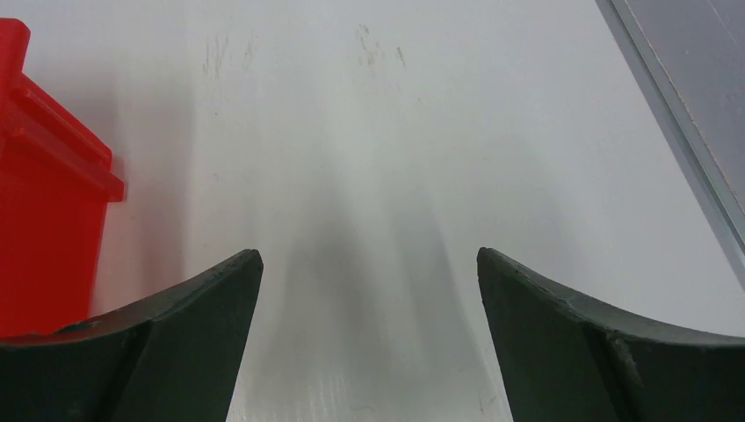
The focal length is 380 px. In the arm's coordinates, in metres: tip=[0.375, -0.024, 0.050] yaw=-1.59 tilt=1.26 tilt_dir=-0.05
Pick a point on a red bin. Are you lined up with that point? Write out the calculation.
Red bin: at (61, 185)
Going straight down, the gripper lands at: (359, 277)
Gap right in the picture ~ -0.122 m
Gap up in the picture ~ 0.025 m
Picture right, in the arm's axes = (cos(yaw), sin(yaw)) = (cos(-1.59), sin(-1.59)) = (-0.019, -1.000)
Picture up, in the arm's axes = (-sin(yaw), cos(yaw)) = (1.000, -0.019)
Move = gap right * picture right + gap up * picture up = -0.122 * (-0.019, -1.000) + 0.025 * (1.000, -0.019) = (0.027, 0.122) m
Goal = tip + move = (0.375, -0.024) + (0.027, 0.122) = (0.402, 0.098) m
Distance to move = sqrt(0.027**2 + 0.122**2) = 0.125 m
Lined up (within 0.02 m)? 0.125 >= 0.02, so no
